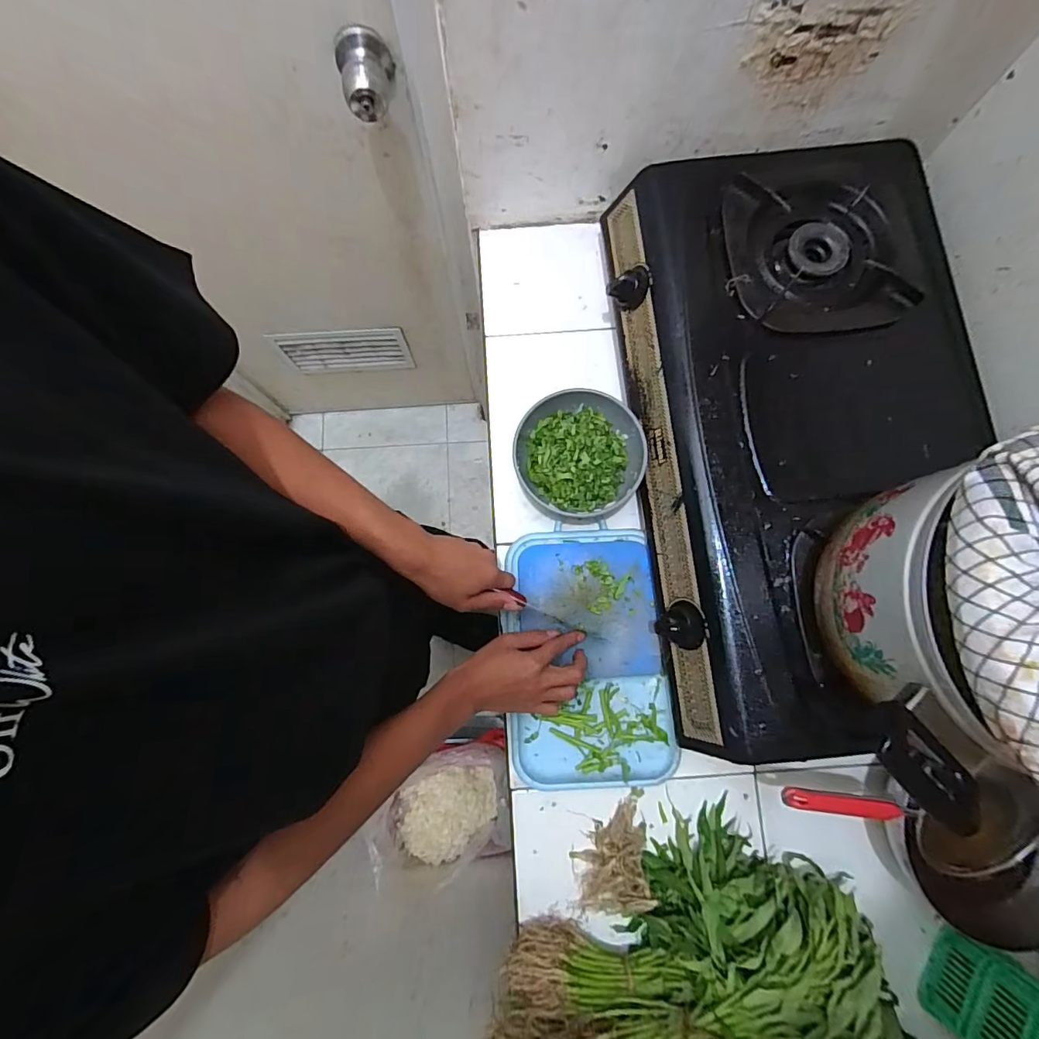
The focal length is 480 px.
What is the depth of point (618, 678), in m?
0.579
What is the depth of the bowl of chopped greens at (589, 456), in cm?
61.0
